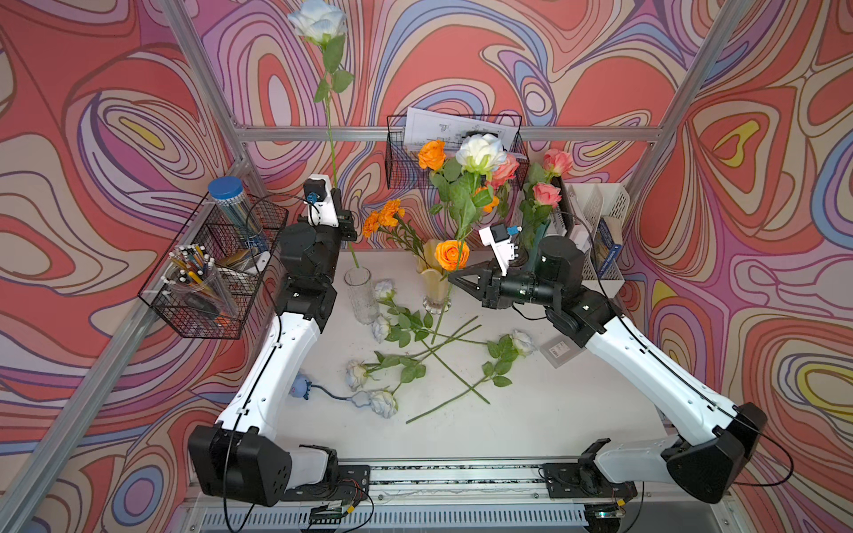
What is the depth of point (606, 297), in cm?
51.7
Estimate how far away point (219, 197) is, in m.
0.71
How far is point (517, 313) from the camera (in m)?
0.60
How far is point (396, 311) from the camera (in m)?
1.01
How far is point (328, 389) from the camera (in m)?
0.89
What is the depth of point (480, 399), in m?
0.88
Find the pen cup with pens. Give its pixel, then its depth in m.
(196, 281), 0.604 m
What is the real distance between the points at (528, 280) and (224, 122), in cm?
87.6
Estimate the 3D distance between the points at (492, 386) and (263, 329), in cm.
75.3
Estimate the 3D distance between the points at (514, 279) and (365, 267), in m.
0.48
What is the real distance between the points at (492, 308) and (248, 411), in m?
0.39
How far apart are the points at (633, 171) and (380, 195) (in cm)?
81.0
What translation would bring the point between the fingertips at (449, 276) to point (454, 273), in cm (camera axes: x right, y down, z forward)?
0.9, -0.7, -1.2
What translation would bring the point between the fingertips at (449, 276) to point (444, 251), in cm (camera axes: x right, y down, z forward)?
-0.8, -5.3, 4.0
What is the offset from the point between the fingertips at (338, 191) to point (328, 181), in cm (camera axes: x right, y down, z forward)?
1.2, 1.2, -10.2
